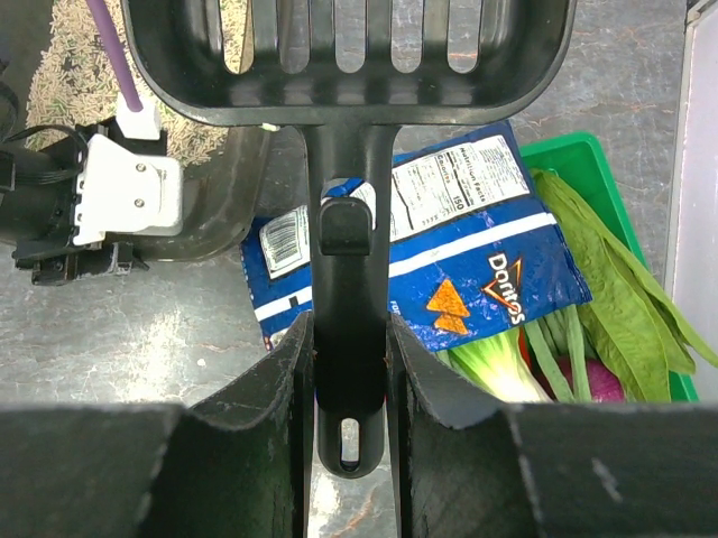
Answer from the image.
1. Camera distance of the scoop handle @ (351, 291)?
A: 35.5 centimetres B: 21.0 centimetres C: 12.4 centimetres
C
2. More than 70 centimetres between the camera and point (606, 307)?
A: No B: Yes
A
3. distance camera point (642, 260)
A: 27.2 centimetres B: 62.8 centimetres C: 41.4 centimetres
C
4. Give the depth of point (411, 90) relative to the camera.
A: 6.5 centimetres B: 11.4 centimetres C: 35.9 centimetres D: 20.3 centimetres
B
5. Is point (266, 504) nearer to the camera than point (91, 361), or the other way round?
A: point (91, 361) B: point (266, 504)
B
